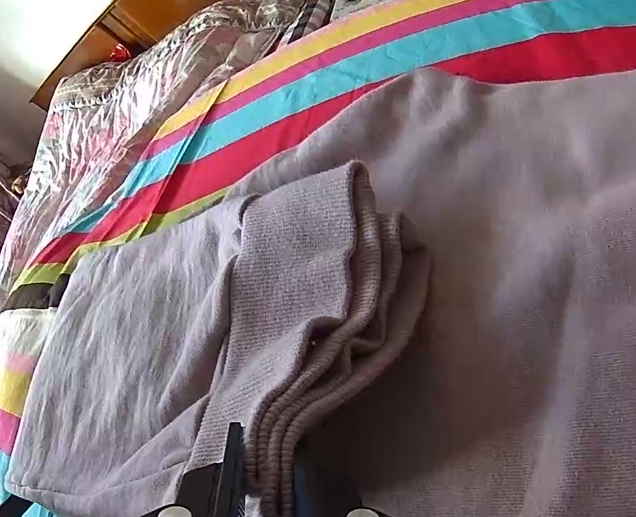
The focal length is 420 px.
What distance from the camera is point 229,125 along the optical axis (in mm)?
386

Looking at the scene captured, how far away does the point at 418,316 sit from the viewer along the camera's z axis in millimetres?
151

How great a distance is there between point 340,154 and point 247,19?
129.1cm

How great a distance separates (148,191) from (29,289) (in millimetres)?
225

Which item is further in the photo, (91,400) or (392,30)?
(392,30)

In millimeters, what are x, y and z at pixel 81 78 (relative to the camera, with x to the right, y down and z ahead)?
(-988, -846, 1540)

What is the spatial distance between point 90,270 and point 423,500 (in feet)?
0.968

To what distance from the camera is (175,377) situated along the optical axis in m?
0.189

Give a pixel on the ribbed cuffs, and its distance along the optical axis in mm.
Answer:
(316, 361), 128 mm

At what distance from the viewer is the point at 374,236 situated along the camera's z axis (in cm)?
15.3

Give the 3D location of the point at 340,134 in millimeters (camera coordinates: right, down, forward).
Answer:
(14, -73, 240)

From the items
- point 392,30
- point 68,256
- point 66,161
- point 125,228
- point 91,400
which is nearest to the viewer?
point 91,400

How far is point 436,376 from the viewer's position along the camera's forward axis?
14.1cm

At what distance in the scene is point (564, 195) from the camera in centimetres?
15.5

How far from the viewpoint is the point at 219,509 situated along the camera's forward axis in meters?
0.077

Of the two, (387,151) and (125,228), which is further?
(125,228)

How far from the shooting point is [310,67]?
36.5 cm

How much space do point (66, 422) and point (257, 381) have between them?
18.1cm
